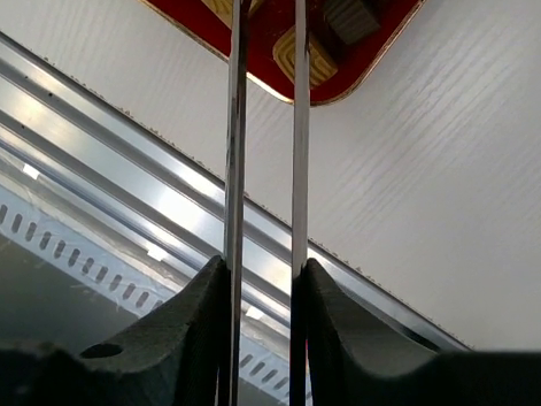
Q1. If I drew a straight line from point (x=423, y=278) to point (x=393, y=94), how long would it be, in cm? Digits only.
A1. 11.6

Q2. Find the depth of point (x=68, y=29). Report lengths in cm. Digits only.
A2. 23.7

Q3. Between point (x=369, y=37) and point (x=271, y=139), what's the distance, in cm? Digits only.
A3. 7.4

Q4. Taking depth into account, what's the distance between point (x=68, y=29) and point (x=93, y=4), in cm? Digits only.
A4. 2.1

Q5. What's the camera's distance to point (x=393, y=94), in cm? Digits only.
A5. 22.6

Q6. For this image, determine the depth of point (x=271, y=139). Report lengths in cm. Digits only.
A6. 24.7

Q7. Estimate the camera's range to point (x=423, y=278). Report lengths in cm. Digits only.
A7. 27.4

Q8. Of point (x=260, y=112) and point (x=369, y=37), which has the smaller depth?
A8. point (x=369, y=37)

